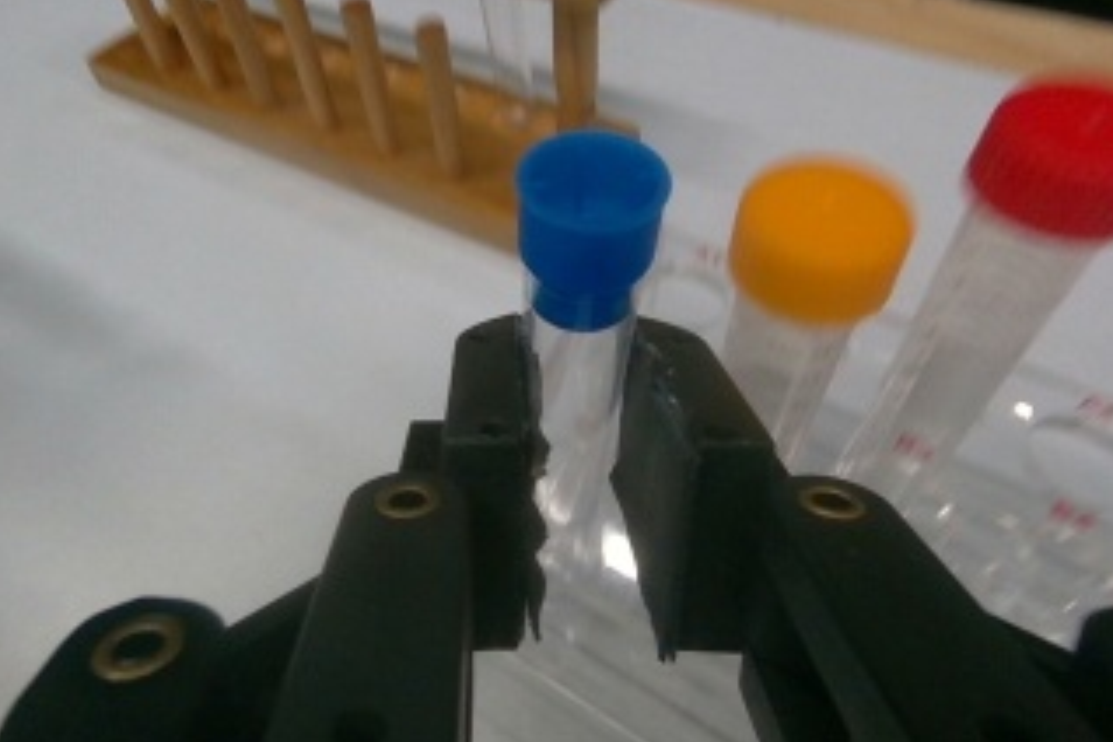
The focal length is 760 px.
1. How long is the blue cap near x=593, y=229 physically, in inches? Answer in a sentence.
End to end, the blue cap near x=593, y=229 spans about 0.7 inches.
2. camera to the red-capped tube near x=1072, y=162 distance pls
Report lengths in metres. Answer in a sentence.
The red-capped tube near x=1072, y=162 has a depth from the camera of 0.088 metres.
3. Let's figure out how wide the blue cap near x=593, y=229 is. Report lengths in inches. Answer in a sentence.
The estimated width of the blue cap near x=593, y=229 is 0.5 inches.
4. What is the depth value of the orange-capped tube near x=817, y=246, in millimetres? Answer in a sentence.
Along the camera's viewing axis, the orange-capped tube near x=817, y=246 is 90 millimetres out.
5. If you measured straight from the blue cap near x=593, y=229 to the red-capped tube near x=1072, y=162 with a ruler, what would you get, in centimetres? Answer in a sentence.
The straight-line distance between the blue cap near x=593, y=229 and the red-capped tube near x=1072, y=162 is 6.5 centimetres.
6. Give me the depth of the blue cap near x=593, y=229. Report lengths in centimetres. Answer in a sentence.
From the viewpoint of this photo, the blue cap near x=593, y=229 is 6.3 centimetres away.
